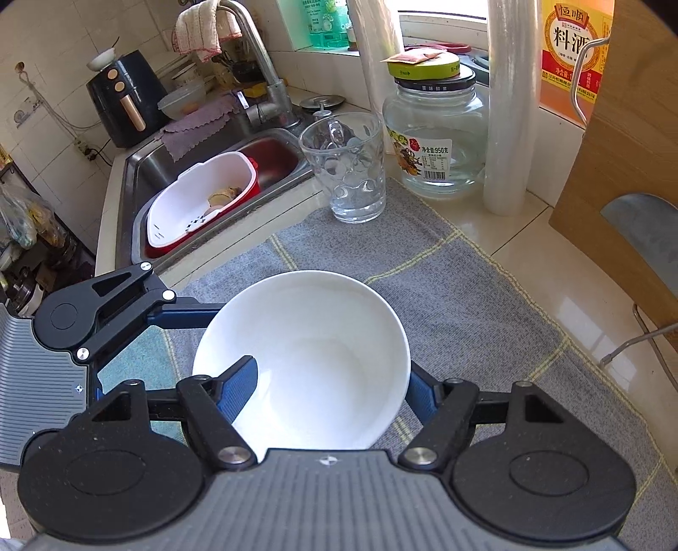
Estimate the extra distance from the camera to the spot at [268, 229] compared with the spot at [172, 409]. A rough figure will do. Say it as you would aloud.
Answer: Two hundred eighty-four millimetres.
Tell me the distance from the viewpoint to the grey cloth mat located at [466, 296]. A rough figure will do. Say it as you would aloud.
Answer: Two hundred fifty-three millimetres.
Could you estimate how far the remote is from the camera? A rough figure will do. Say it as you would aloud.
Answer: Not visible.
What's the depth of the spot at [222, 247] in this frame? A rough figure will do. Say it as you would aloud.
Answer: Three hundred seventy-two millimetres.
